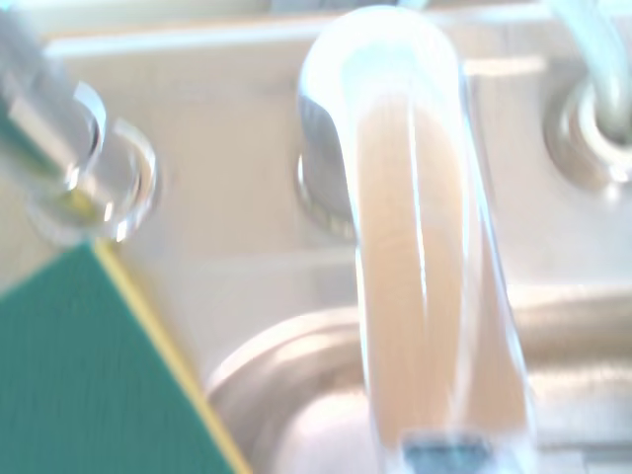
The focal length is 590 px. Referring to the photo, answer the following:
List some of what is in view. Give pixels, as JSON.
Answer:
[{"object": "blurred chrome lever", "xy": [415, 258]}]

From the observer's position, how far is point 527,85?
0.30 meters

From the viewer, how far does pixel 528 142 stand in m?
0.30
